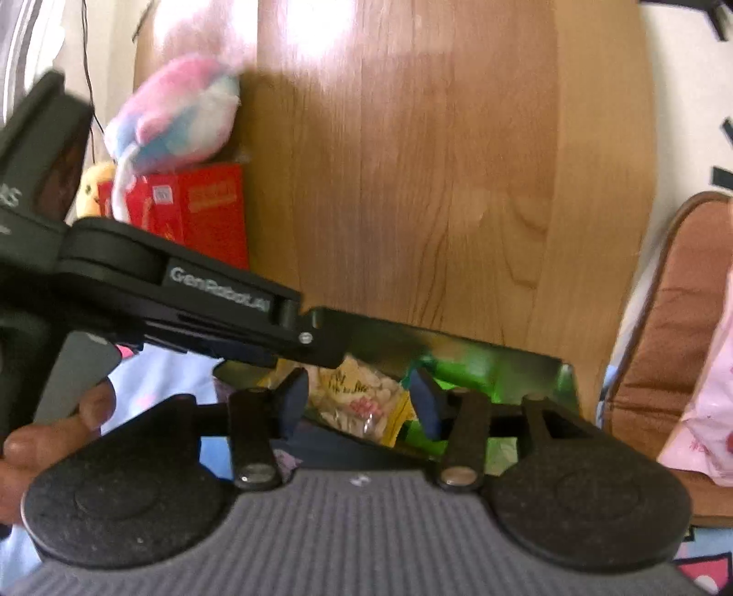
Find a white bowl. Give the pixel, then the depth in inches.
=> I can't spot any white bowl.
Point to any box.
=> (x=517, y=366)
What is the distance between the camera and the spot at pixel (x=125, y=184) (inches)?
=> 10.5 inches from the camera.
At what distance from the camera does the plush toy at (x=174, y=114) appear (inches)?
=> 10.0 inches from the camera.
